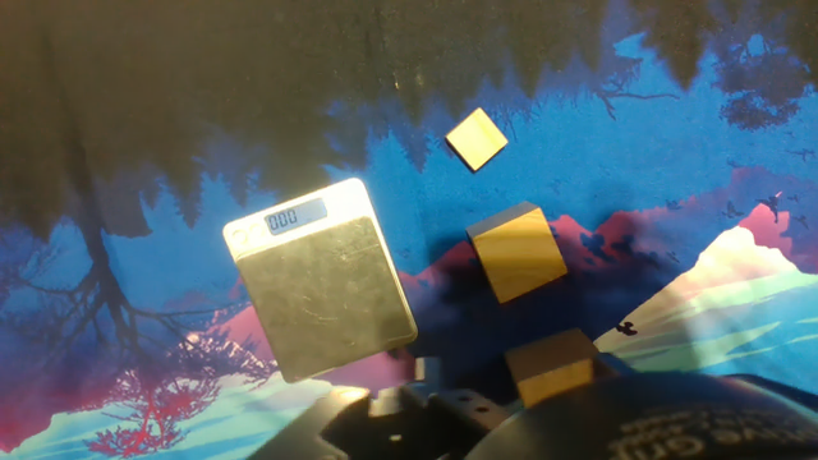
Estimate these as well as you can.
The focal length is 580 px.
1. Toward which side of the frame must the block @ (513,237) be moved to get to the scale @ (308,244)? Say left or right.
left
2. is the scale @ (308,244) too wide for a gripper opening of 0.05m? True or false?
true
